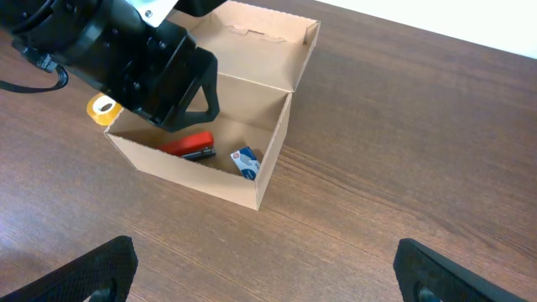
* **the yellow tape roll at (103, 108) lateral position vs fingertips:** Left 0.269 m
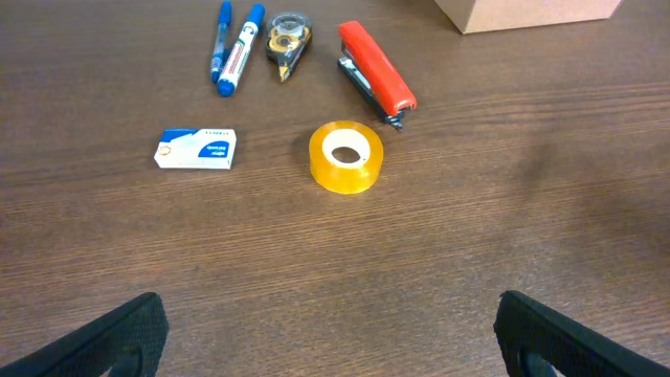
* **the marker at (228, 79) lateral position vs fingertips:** Left 0.091 m
